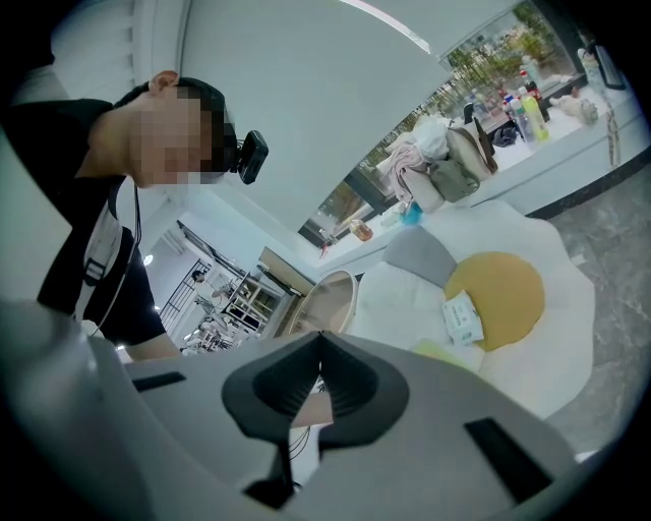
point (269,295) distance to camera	112 inches.
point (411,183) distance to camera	24 inches.
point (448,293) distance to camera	21 inches.
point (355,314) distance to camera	24 inches.
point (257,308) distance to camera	101 inches.
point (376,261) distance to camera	45 inches.
